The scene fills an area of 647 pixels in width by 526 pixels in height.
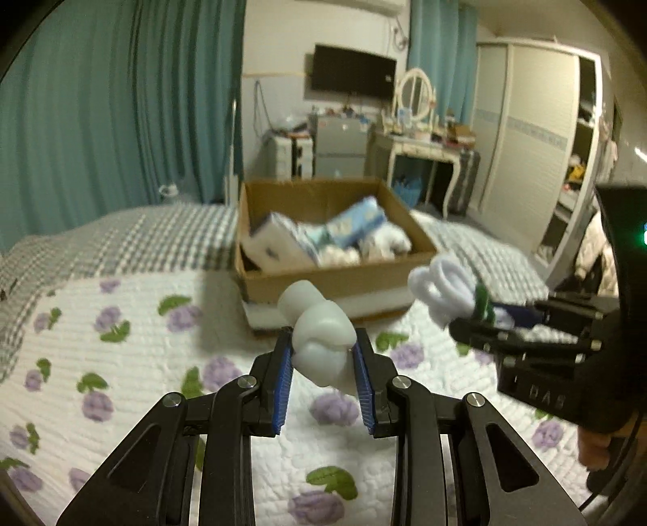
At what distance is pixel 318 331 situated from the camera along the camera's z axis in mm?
99

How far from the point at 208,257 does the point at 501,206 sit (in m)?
2.532

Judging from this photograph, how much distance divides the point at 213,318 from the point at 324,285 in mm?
151

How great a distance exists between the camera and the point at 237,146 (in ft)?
5.938

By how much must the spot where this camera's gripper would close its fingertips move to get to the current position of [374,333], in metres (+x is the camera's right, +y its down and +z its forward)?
(0.068, 0.043, 0.177)

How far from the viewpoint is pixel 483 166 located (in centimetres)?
200.3

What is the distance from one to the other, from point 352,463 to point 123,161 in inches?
82.51

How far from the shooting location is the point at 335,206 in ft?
1.289

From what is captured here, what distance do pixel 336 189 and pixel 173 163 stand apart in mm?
2040

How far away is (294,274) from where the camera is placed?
21.6cm

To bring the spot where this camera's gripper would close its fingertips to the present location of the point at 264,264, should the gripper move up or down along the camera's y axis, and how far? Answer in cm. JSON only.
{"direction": "up", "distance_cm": 4.2}

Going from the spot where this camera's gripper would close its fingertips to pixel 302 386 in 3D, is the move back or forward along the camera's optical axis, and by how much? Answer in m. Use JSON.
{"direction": "forward", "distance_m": 0.114}

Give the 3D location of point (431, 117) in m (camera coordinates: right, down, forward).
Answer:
(1.058, -1.477, 1.888)

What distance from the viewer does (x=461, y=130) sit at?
176.6cm

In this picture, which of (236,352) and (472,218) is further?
(472,218)

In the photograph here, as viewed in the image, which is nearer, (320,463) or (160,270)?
(320,463)

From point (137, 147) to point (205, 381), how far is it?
2202 mm

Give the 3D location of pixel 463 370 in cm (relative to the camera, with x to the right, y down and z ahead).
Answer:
(17.9, 12.4, 26.1)

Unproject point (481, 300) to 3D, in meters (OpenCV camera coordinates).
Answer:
(0.111, 0.020, 0.146)

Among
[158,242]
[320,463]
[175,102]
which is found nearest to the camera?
[320,463]

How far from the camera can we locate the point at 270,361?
0.089m

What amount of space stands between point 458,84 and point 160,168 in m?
2.969

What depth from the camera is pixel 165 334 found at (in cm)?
25.3

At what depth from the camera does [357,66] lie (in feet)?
4.984

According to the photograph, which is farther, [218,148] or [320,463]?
[218,148]

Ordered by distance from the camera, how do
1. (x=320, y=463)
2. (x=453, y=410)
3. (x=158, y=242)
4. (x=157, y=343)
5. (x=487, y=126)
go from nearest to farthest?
1. (x=453, y=410)
2. (x=320, y=463)
3. (x=157, y=343)
4. (x=158, y=242)
5. (x=487, y=126)

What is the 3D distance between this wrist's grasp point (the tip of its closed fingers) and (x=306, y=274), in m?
0.095
